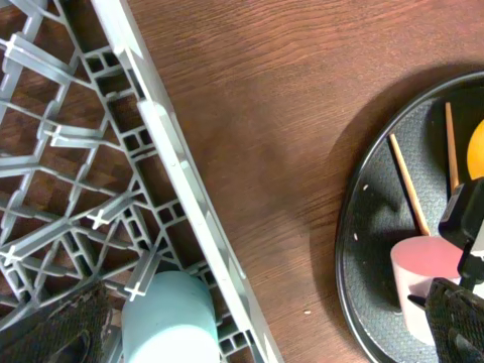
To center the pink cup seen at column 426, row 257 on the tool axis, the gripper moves 5 inches right and 5 inches down.
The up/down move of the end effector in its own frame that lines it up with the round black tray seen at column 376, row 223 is 4 inches down.
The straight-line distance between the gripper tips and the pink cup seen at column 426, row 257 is 10 inches.
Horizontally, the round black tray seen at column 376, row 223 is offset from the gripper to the right.
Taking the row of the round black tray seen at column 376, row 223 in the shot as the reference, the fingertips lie below it.
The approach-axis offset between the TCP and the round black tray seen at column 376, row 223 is 8 inches.
